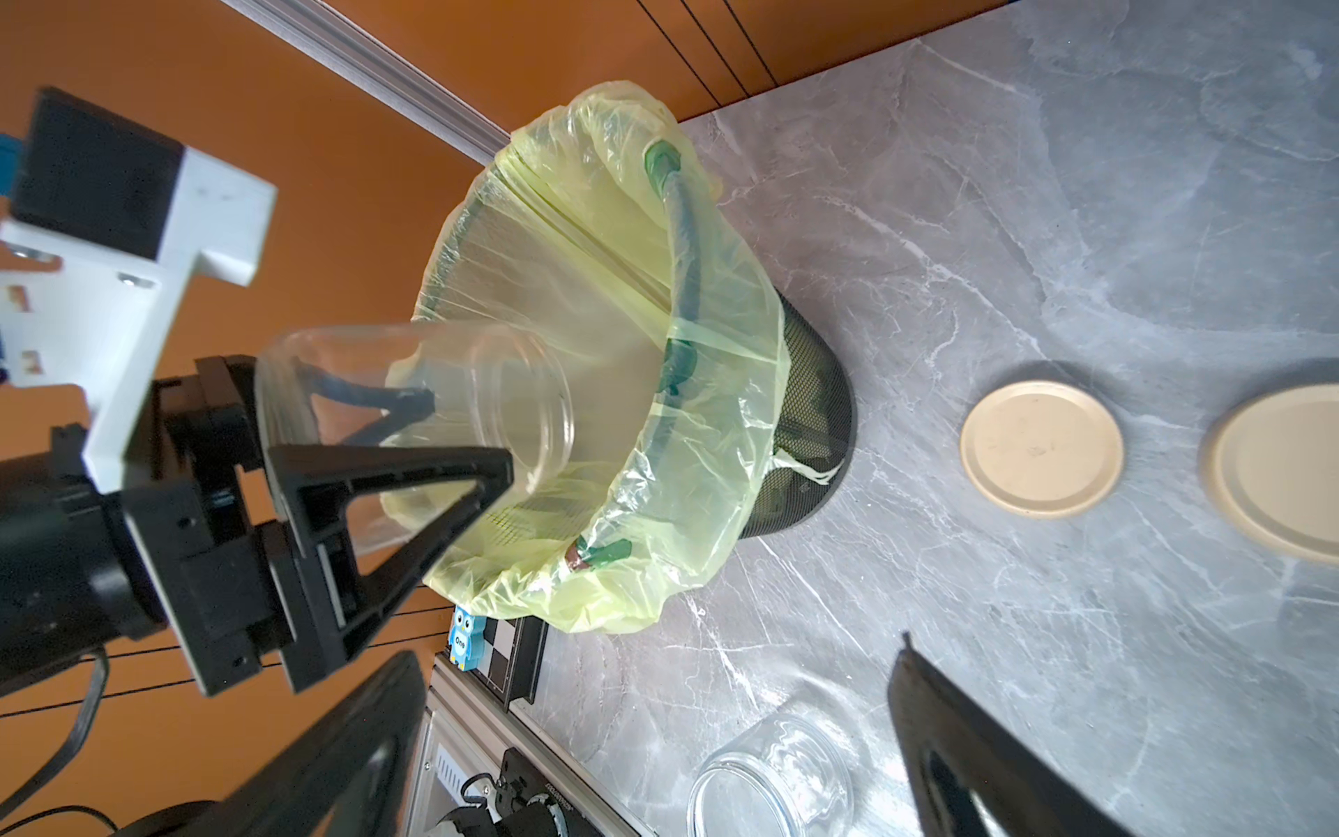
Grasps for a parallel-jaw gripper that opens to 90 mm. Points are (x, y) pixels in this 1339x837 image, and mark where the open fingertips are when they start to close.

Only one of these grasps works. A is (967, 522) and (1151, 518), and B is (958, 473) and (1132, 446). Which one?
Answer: B

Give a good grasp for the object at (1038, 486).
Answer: [[954, 458], [1130, 442]]

